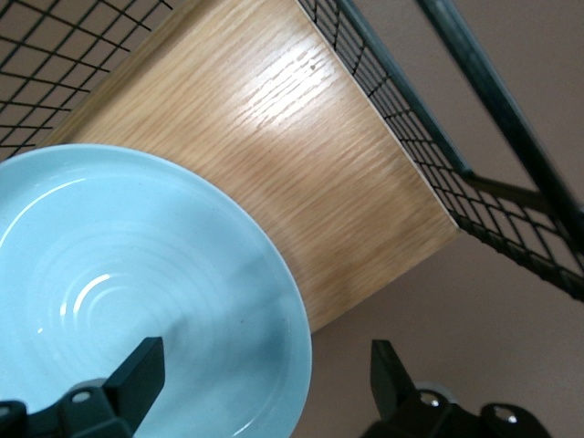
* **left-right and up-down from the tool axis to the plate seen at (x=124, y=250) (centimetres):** 7.0 to the left, 4.5 up
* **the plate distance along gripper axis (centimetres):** 1.0
